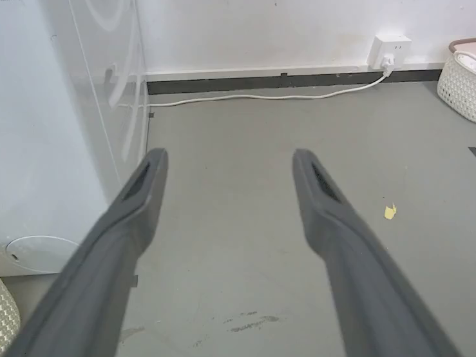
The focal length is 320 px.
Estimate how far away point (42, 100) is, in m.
0.29
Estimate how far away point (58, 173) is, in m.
0.35
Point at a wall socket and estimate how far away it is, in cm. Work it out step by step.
Pixel: (390, 44)
Opposite edges: (370, 52), (408, 52)
Span in pixels = 408 - 370 = 38 px
Physical span ≈ 10.8 cm
Depth = focal length · physical span / span in pixels = 320 · 10.8 / 38 = 90.9 cm
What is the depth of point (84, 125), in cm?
31.4
